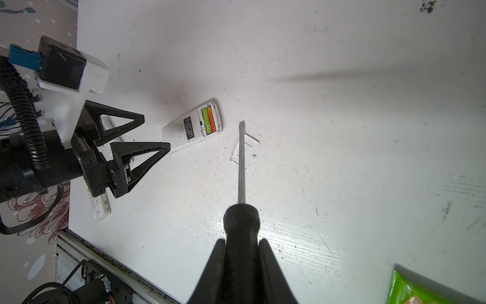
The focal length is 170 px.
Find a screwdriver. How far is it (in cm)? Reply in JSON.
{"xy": [242, 289], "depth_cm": 5.7}
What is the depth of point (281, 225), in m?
0.26
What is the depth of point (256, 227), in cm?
8.2
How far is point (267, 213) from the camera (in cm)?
26.4
